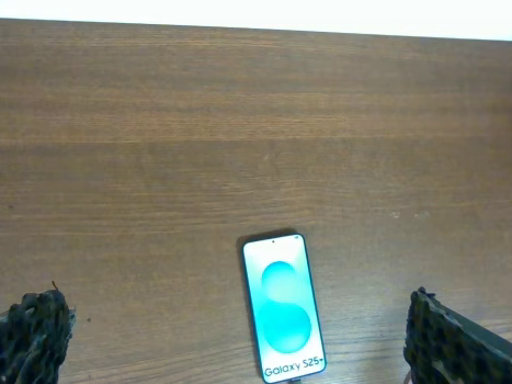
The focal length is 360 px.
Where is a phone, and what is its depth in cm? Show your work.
Position in the image: (277, 268)
Opposite edges: (252, 313), (315, 302)
Size in the image = sqrt((315 - 252)^2 + (313 - 302)^2) = 64 px
Physical size ≈ 7.4 cm
Depth = focal length * physical size / size in the image = 360 * 7.4 / 64 = 41.6 cm
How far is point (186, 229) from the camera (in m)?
0.408
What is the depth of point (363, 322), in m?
0.428
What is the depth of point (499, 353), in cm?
6.5
